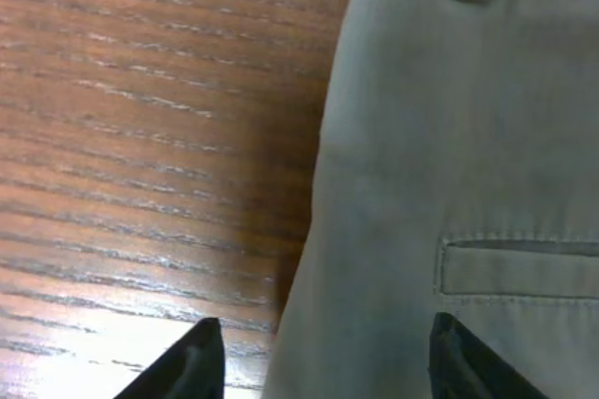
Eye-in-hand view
Give me the side offset to the khaki shorts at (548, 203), measured from the fingertips. I need it in m. Answer in a sentence.
The horizontal offset in the image from the tool tip to the khaki shorts is 0.058 meters right.
distance from camera to the khaki shorts? I need it in m. Answer in a sentence.
From the lens, the khaki shorts are about 0.118 meters away.
From the hand camera, give the khaki shorts's vertical offset from the gripper centerline. I need it in m. Answer in a sentence.
In the gripper's frame, the khaki shorts sits relative to its pointing line, up or down, at 0.018 meters up.
